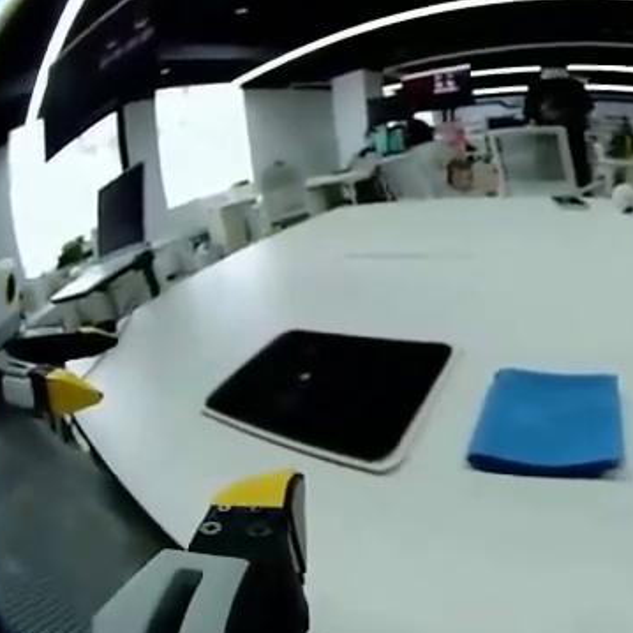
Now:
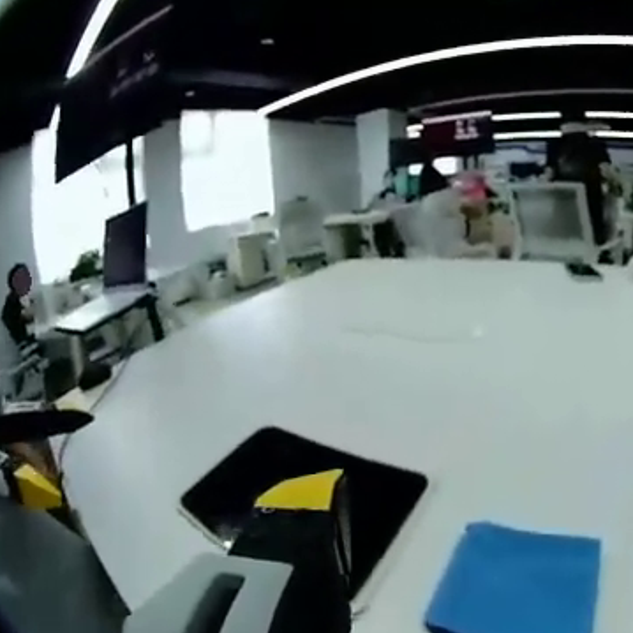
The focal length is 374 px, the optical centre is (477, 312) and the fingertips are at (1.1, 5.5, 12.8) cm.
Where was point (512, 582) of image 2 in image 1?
[544, 413]
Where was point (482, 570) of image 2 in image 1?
[515, 406]
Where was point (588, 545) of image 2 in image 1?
[606, 380]
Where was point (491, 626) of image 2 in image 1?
[530, 450]
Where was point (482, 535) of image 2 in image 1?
[510, 379]
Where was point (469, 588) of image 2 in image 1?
[506, 421]
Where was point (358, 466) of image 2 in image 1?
[384, 346]
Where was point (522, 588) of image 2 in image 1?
[554, 416]
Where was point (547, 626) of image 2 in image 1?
[581, 446]
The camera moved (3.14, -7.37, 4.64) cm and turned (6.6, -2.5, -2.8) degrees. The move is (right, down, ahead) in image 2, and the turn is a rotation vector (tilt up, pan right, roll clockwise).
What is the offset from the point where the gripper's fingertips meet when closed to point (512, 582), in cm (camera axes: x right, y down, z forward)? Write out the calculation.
In image 1: (544, 413)
Lens distortion: too large to triangulate
Depth ~ 19.6 cm
Right of the camera ~ 2.2 cm
Down from the camera ~ 17.6 cm
Offset = (right, down, depth) - fingertips = (2.2, 17.6, 19.6) - (1.1, 5.5, 12.8) = (1.1, 12.1, 6.8) cm
Would the fingertips close on that exact spot? no
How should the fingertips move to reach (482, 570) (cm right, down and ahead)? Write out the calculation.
In image 1: (515, 406)
Lens distortion: too large to triangulate
Depth ~ 20.7 cm
Right of the camera ~ 0.3 cm
Down from the camera ~ 17.3 cm
Offset = (right, down, depth) - fingertips = (0.3, 17.3, 20.7) - (1.1, 5.5, 12.8) = (-0.8, 11.8, 7.9) cm
Would the fingertips close on that exact spot? no
